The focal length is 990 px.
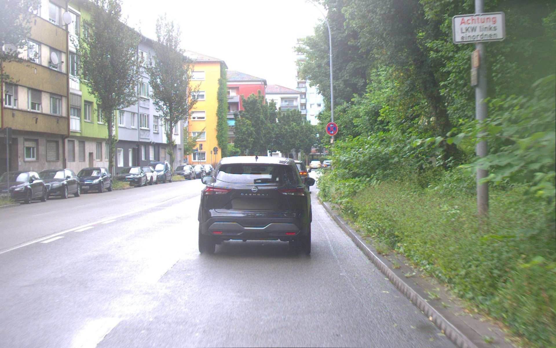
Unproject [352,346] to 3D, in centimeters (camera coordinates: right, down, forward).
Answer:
(65, 149, 844)

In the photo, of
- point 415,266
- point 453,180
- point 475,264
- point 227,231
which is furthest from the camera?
point 453,180

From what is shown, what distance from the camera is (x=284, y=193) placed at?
15056mm

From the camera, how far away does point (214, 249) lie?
1508cm

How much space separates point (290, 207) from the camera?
1497cm

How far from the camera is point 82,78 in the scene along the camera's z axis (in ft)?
205

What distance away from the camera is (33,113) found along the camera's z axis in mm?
56854

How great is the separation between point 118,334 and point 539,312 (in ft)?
12.1

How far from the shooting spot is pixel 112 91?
63.3 meters

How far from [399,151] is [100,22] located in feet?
138

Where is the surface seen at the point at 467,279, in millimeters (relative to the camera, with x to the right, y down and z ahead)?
(1909, 1073, 9879)

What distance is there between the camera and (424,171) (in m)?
26.7

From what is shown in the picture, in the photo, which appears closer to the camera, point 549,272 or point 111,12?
point 549,272

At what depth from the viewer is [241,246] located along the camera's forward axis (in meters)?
15.0

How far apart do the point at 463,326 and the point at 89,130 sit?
2498 inches

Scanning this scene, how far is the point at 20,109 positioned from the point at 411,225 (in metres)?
43.2

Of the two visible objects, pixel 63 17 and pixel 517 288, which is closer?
pixel 517 288

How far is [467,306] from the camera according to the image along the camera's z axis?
9.88 meters

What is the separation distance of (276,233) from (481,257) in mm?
5273

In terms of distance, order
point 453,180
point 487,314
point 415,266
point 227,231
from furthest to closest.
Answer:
point 453,180 → point 227,231 → point 415,266 → point 487,314

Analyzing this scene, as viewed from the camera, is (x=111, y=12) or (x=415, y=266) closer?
(x=415, y=266)

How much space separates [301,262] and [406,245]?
1.67 m

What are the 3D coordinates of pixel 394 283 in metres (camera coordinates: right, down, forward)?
(1.53, 1.45, 12.82)
